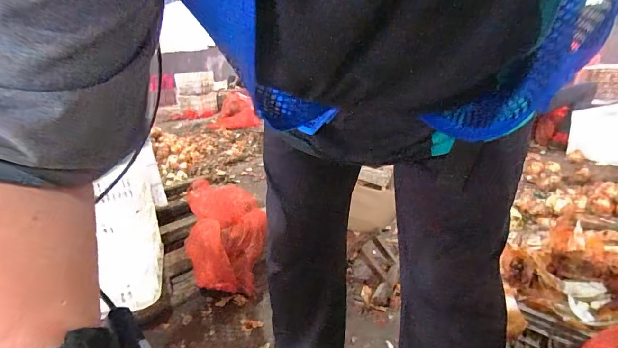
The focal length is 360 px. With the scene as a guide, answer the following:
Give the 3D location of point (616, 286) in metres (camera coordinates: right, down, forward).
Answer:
(0.524, 0.191, 0.606)

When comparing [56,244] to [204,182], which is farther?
[204,182]

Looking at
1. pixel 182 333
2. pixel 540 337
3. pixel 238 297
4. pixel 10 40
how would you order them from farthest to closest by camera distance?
pixel 238 297
pixel 182 333
pixel 540 337
pixel 10 40

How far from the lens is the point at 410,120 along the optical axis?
440 millimetres

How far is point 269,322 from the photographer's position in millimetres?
1029

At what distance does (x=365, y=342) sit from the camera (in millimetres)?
956

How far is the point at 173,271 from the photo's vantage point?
111.7 centimetres

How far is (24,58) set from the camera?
197 millimetres

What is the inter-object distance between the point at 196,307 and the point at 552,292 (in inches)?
36.82

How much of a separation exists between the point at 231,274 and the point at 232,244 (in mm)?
133

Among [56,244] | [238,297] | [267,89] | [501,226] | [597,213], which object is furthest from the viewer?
[597,213]

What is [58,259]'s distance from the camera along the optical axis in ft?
0.784

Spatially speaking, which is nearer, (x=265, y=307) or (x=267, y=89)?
(x=267, y=89)

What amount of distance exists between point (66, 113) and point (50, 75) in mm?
22

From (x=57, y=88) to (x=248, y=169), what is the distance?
2256 millimetres

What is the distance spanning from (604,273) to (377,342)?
56.2 cm

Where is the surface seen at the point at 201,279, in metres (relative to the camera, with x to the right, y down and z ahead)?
(-0.328, 0.323, 1.086)

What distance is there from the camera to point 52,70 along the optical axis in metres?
0.203

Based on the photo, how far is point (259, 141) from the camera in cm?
289.9

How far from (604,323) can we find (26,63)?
0.793m

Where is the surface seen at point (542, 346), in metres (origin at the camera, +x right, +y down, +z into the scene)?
(0.416, 0.307, 0.633)

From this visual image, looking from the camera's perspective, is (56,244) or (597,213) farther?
(597,213)

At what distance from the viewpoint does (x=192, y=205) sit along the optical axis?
1.390 m
